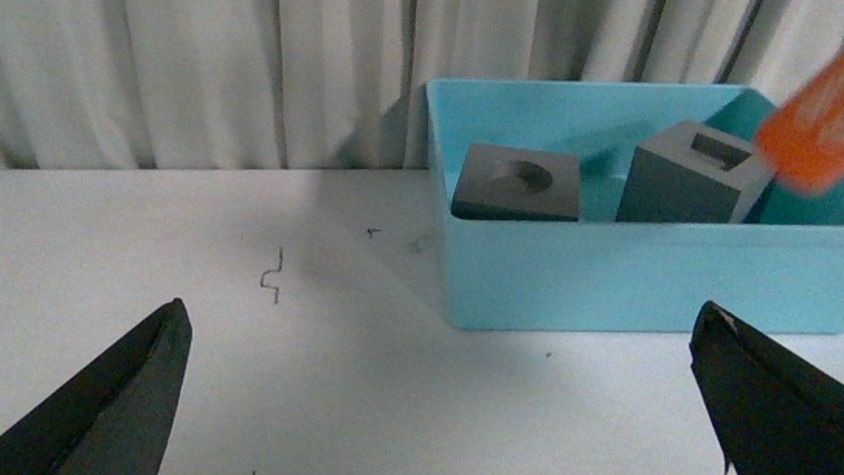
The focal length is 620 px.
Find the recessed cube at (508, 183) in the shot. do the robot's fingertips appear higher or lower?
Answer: In the shot, the robot's fingertips appear lower than the recessed cube at (508, 183).
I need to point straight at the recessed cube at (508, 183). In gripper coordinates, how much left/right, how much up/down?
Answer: Shift 3.8 inches right and 6.9 inches down.
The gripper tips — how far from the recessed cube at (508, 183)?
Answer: 15.4 inches away.
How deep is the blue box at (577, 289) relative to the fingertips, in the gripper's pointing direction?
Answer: It's 10.0 inches.
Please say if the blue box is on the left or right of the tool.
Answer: Pretty sure it's right.
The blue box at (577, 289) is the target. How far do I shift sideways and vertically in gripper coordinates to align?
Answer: Move the gripper 5.3 inches right and 8.3 inches down.
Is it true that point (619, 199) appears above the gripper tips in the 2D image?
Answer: Yes.
